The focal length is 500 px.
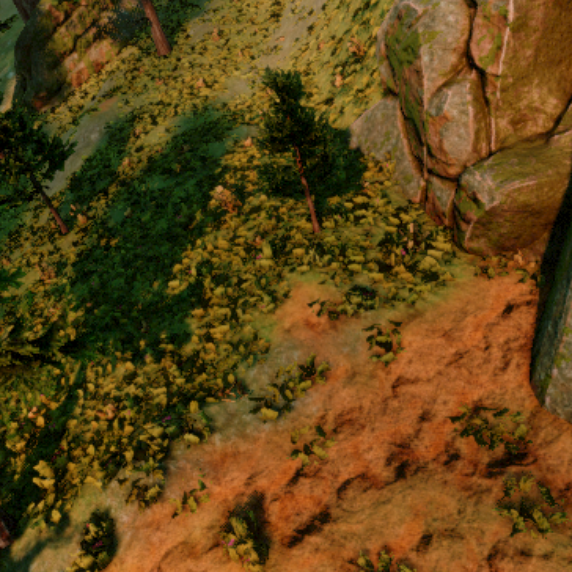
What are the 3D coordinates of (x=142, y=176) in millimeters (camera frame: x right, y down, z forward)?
(-5285, -4015, 17561)

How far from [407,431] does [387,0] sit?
12.3 meters

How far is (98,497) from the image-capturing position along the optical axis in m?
8.91

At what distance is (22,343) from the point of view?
7.09 metres

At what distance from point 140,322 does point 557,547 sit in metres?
8.57

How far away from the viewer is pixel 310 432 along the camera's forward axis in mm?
9029

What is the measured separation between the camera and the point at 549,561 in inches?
262

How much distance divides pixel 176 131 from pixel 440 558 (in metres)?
16.8

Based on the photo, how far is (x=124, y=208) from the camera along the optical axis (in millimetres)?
16610

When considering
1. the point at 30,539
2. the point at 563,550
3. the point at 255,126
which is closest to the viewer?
the point at 563,550

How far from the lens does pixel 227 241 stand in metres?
12.3

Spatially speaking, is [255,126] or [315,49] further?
[315,49]

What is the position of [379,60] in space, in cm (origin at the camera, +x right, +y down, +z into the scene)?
(237, -592, 1298)

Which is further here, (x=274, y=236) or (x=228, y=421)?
(x=274, y=236)

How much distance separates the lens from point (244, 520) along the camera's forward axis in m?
7.58

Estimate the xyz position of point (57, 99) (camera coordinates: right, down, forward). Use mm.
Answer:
(-15131, -12323, 30834)

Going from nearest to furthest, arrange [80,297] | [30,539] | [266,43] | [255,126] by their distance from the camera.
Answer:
[30,539] → [80,297] → [255,126] → [266,43]

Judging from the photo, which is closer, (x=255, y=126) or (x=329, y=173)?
(x=329, y=173)

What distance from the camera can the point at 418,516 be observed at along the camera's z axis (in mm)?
7452

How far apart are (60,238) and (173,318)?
9452 mm

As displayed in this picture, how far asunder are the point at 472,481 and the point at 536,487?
0.78 m

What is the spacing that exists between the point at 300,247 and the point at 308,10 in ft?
48.5

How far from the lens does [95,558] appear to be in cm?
827
